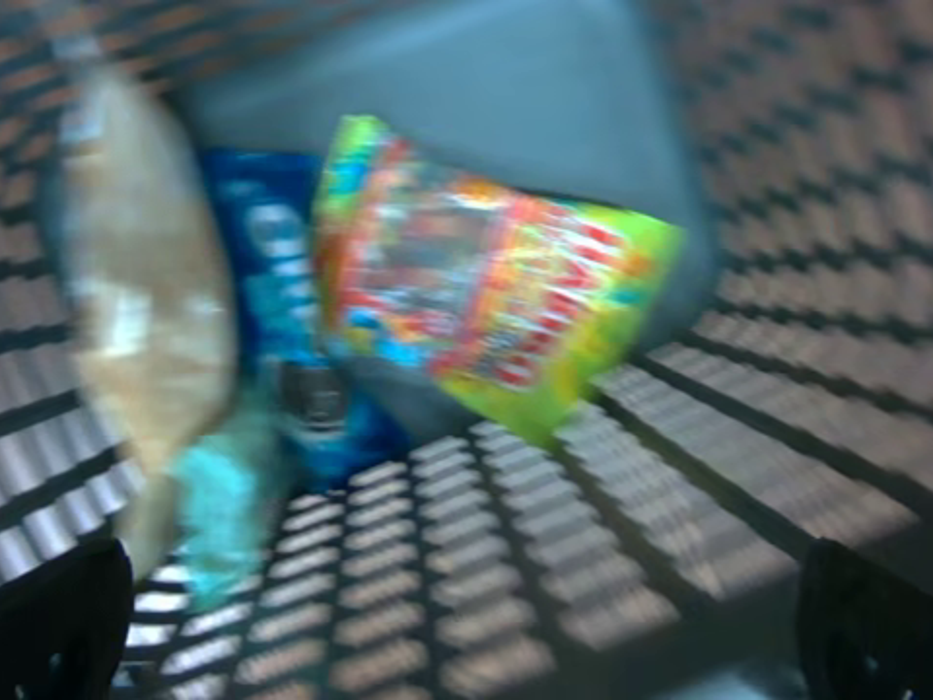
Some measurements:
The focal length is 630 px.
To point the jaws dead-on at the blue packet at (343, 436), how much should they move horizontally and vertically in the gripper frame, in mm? 60 mm to the left, 118 mm down.
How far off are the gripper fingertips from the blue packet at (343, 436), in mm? 252 mm.
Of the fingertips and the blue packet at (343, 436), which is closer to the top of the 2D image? The blue packet at (343, 436).
